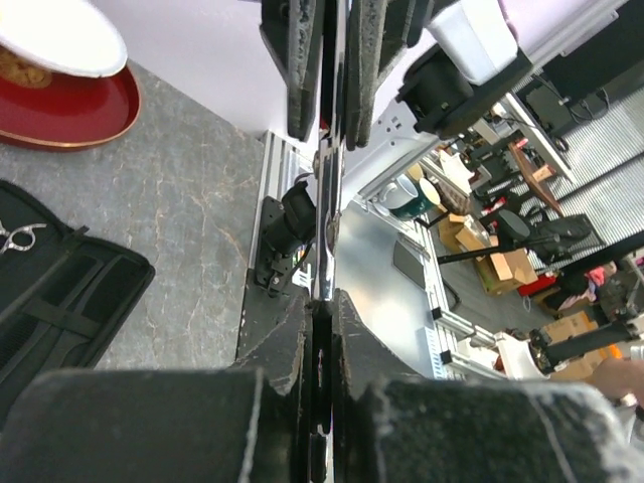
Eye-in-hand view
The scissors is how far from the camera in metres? Its depth is about 0.432 m.
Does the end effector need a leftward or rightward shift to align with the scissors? It's left for the scissors.
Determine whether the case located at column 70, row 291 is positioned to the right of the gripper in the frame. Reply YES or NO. NO.
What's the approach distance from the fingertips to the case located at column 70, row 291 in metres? About 0.150 m along the axis.
